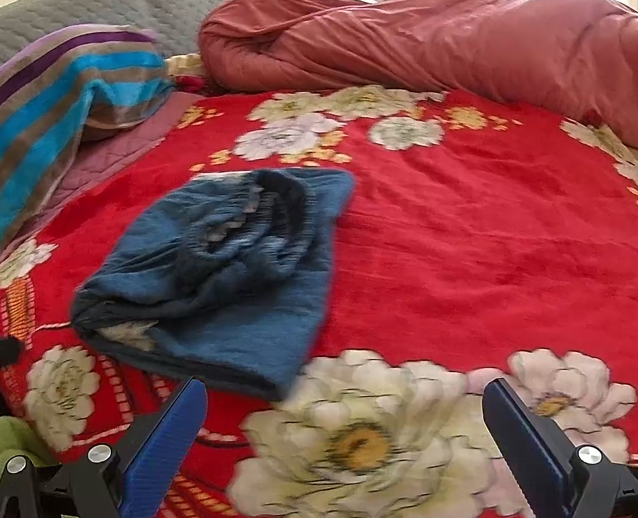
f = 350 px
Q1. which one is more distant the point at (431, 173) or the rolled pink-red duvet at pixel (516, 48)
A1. rolled pink-red duvet at pixel (516, 48)

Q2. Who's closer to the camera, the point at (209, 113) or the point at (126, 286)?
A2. point at (126, 286)

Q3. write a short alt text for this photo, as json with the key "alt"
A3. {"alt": "crumpled blue denim-like clothing on a red floral blanket, with gripper fingers in the foreground"}

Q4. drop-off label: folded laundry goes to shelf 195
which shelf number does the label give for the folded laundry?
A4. the label says shelf 195.

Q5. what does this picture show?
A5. it shows a robot-style gripper over a red flowery blanket with a bunched-up piece of blue clothing on it.

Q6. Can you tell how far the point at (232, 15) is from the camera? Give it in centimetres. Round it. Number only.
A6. 71

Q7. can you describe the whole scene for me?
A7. a piece of blue denim-like clothing lies bunched and partly folded on a red blanket with big cream and pink flowers. a pinkish-red duvet is heaped along the back, and a striped cloth in blue, brown and purple sits at the left. two gripper fingers reach in from the bottom of the view.

